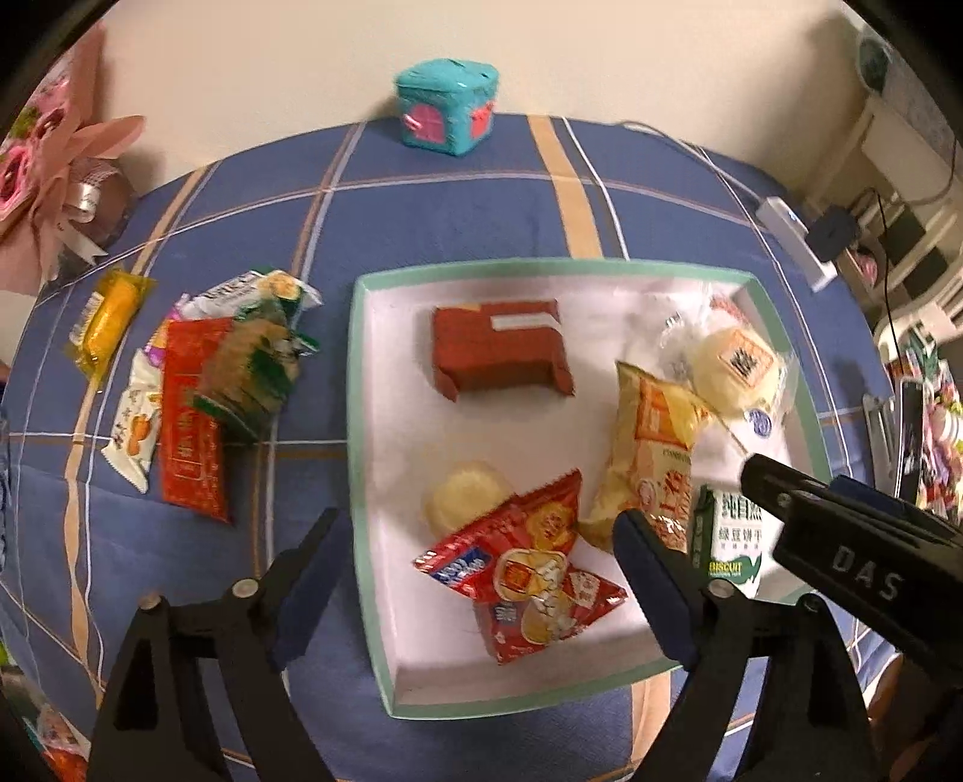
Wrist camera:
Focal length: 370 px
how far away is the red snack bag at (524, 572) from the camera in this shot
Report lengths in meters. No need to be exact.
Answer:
0.13 m
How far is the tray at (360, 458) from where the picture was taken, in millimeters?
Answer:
165 mm
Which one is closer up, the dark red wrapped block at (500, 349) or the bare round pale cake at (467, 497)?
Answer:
The bare round pale cake
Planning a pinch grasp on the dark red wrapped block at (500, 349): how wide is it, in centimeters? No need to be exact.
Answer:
5 cm
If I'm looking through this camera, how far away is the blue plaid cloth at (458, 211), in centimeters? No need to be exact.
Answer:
25 cm
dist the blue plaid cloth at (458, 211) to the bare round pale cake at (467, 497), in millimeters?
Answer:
215 mm
